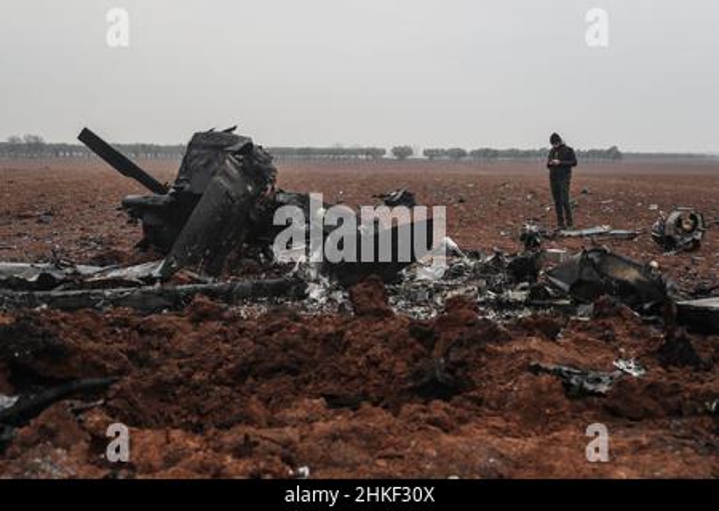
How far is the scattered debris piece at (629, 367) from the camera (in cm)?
523.6
